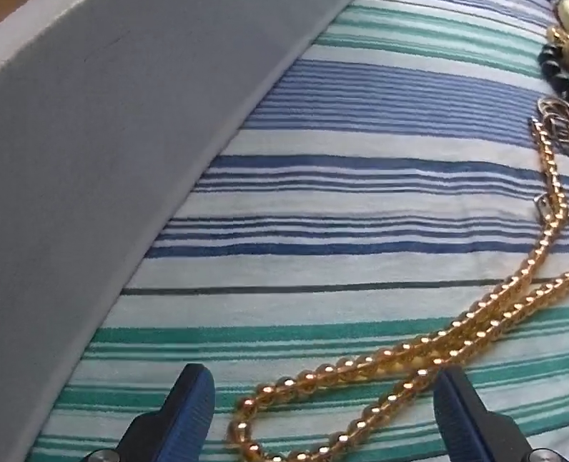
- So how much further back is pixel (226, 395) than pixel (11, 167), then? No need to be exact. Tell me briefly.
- 0.06 m more distance.
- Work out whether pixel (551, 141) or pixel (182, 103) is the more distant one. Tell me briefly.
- The more distant is pixel (551, 141).
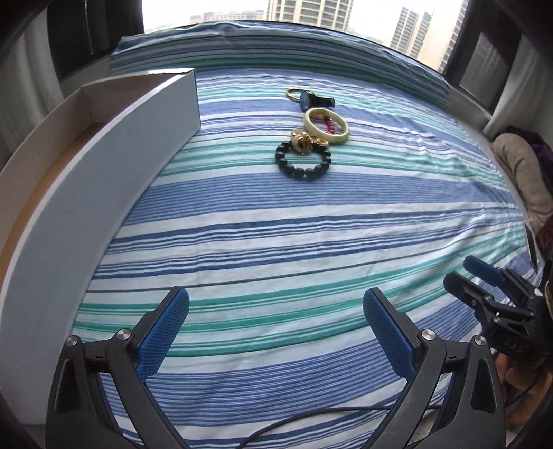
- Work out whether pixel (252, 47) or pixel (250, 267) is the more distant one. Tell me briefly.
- The more distant is pixel (252, 47).
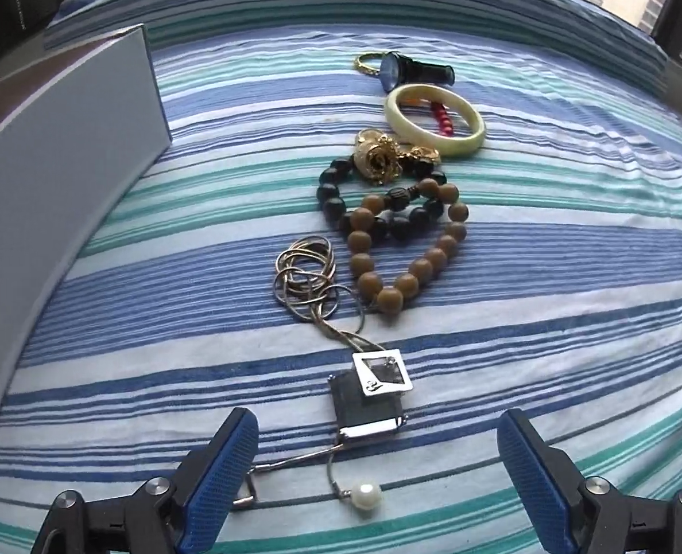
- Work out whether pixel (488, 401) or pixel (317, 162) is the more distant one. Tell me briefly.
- The more distant is pixel (317, 162).
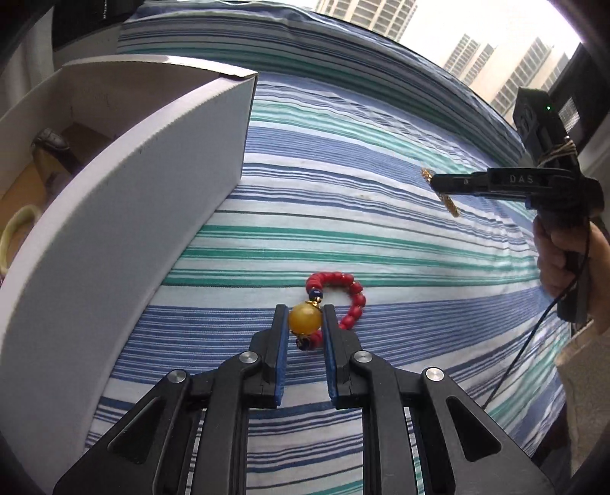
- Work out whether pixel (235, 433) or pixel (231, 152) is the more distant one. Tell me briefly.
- The more distant is pixel (231, 152).
